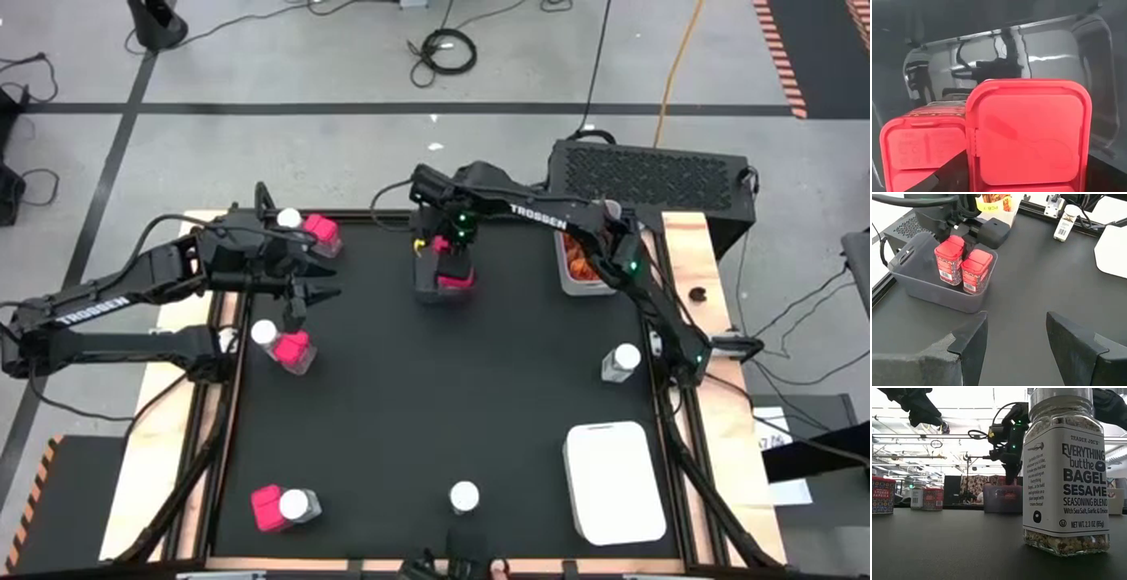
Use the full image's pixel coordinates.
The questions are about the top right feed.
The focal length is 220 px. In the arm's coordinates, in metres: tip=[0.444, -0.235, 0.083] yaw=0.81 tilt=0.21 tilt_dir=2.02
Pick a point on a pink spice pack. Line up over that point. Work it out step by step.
Pink spice pack: pixel (1026, 156)
Going straight down, the gripper lands at: (1029, 156)
Gap right in the picture ~ -0.007 m
Gap up in the picture ~ 0.010 m
Picture right, in the arm's axes = (cos(yaw), sin(yaw)) = (cos(0.81), sin(0.81)) = (0.689, 0.724)
Picture up, in the arm's axes = (-sin(yaw), cos(yaw)) = (-0.724, 0.689)
Move = gap right * picture right + gap up * picture up = -0.007 * (0.689, 0.724) + 0.010 * (-0.724, 0.689) = (-0.012, 0.002) m
Target = tip + move = (0.444, -0.235) + (-0.012, 0.002) = (0.432, -0.233) m
Length of the move = sqrt((-0.012)**2 + 0.002**2) = 0.012 m
Lined up before the move (within 0.02 m)? 0.012 < 0.02, so yes
